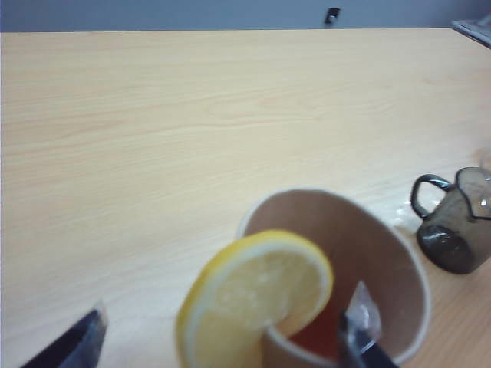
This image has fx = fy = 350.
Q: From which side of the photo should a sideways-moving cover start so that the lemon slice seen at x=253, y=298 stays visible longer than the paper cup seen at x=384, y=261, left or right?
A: right
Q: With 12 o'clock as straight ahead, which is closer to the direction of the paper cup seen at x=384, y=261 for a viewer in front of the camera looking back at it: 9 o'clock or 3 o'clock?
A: 9 o'clock
